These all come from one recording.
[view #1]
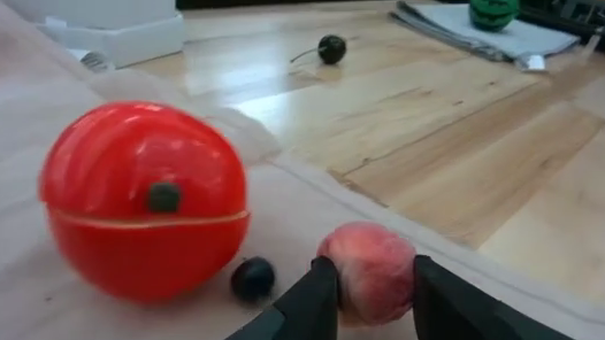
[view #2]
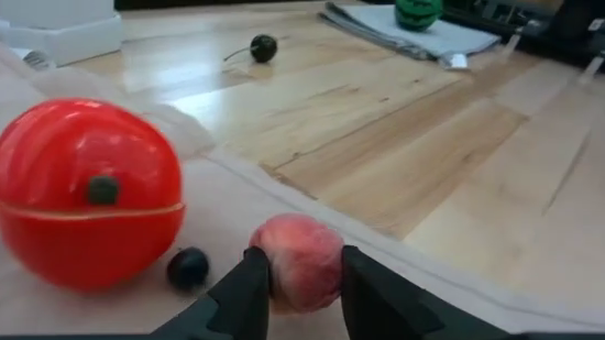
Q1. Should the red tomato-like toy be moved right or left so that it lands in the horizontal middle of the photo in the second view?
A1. right

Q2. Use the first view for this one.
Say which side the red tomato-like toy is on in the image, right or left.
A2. left

